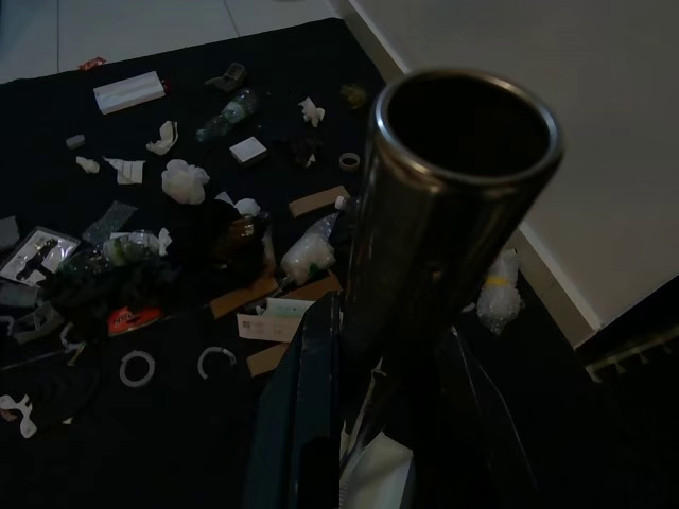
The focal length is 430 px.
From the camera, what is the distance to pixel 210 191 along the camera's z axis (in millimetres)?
967

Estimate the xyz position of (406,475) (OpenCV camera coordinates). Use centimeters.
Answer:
(10.0, 34.4, 65.8)

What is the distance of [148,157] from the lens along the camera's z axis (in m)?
1.035

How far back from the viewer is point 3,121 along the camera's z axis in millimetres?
1117

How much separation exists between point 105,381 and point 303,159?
23.69 inches

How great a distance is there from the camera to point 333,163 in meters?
1.013

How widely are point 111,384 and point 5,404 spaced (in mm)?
175

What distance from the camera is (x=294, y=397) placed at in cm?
6.7

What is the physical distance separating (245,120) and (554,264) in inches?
31.31

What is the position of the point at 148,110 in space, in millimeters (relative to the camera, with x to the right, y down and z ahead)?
(-515, -378, 1132)

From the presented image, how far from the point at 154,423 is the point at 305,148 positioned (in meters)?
0.644

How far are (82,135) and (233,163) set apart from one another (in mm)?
419

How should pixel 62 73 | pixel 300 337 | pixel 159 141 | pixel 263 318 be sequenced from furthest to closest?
1. pixel 62 73
2. pixel 159 141
3. pixel 263 318
4. pixel 300 337

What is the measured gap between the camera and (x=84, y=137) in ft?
3.537

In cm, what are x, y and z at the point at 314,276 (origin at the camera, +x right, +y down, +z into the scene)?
(-5.3, 4.5, 83.1)

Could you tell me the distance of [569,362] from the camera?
74.7cm

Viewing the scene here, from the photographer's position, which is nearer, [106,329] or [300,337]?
[300,337]

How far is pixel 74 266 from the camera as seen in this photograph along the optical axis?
2.749 ft

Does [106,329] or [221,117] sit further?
[221,117]

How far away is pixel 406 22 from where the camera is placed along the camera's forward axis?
3.296 ft

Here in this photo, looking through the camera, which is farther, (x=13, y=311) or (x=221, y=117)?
(x=221, y=117)

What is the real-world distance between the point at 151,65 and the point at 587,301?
1271 millimetres

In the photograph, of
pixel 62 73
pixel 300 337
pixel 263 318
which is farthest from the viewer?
pixel 62 73
